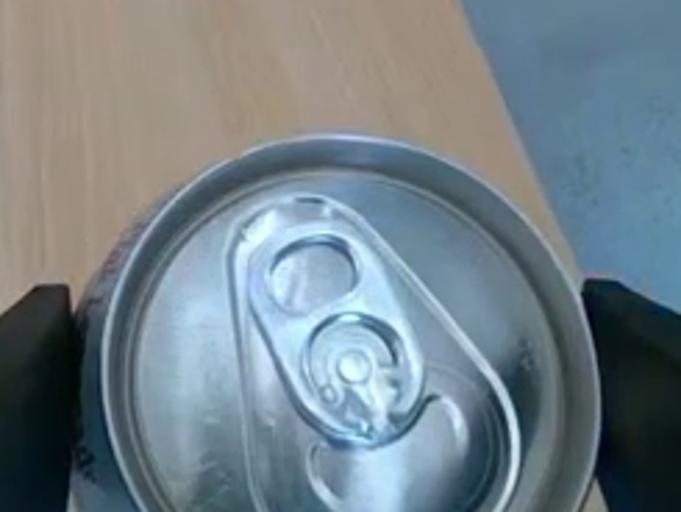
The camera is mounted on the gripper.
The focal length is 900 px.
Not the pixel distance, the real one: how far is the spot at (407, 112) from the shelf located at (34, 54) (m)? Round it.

0.10 meters

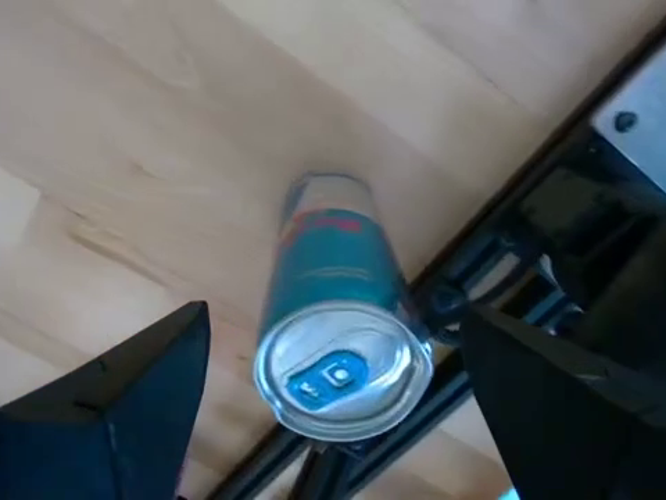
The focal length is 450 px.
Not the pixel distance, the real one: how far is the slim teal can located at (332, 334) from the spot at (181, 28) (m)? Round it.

0.17 meters

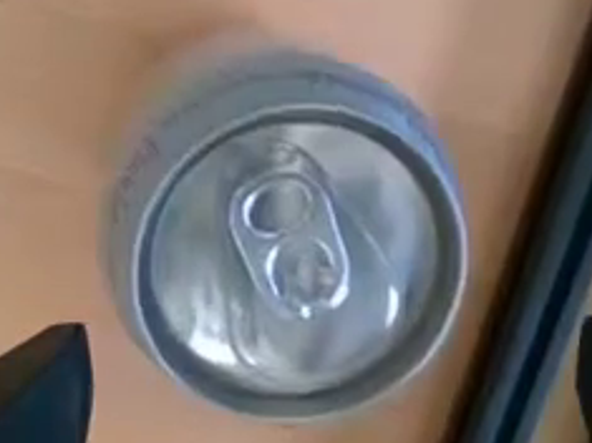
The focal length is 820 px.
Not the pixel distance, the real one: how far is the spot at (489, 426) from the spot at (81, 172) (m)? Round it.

0.15 meters

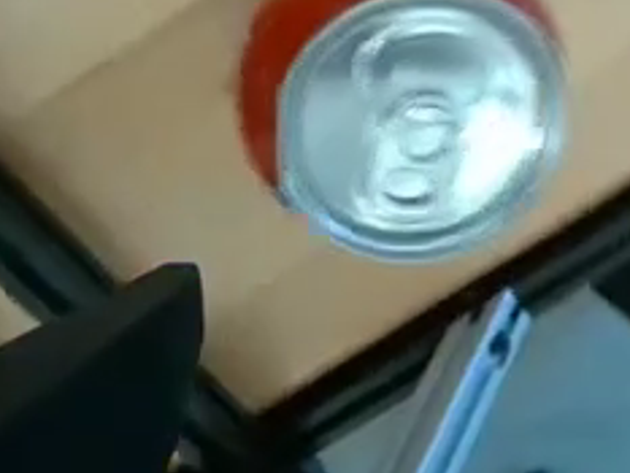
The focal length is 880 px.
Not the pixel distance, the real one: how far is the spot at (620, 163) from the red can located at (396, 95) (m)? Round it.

0.19 meters

